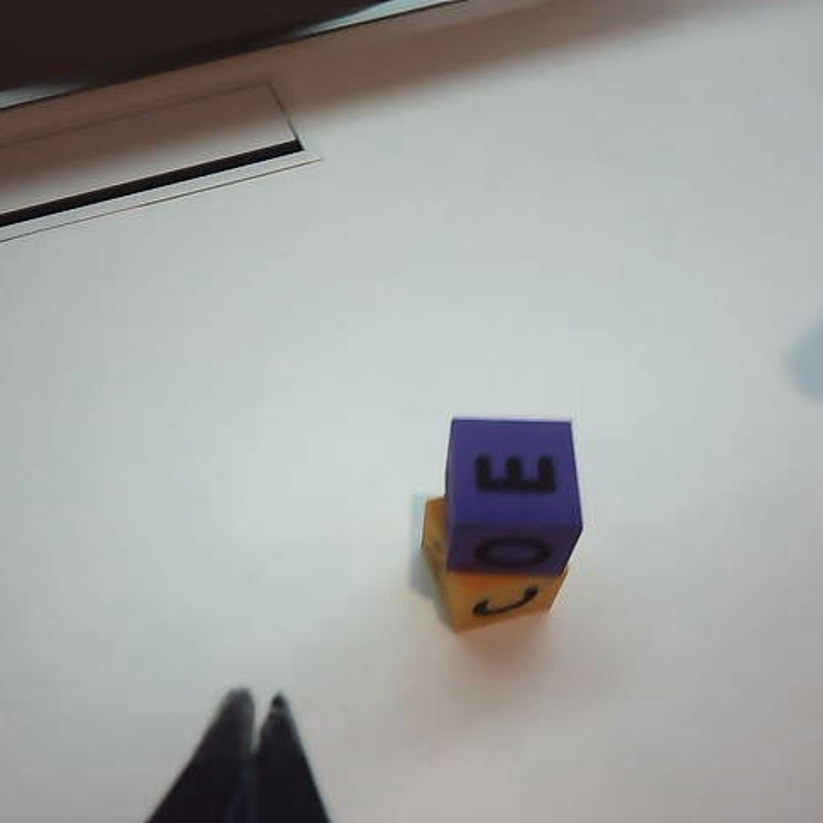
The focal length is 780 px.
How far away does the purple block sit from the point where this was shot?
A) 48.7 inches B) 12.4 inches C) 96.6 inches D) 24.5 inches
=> B)
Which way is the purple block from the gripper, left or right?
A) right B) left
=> A)
